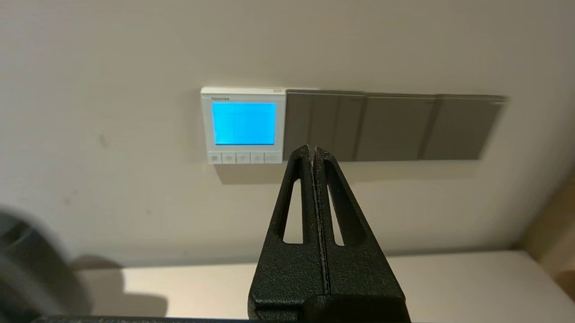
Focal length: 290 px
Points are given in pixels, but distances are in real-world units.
The spot at pixel (157, 41) lies at a distance from the spot at pixel (538, 169) of about 509 mm.
The spot at pixel (22, 141) lies at a distance from the spot at pixel (363, 176) of about 402 mm.
The spot at pixel (167, 13) lies at a distance from the spot at pixel (48, 193) of about 276 mm.
The depth of the spot at pixel (363, 176) is 388 mm.
Comparing the spot at pixel (157, 41) with the spot at pixel (1, 225), the nearer to the camera is the spot at pixel (1, 225).
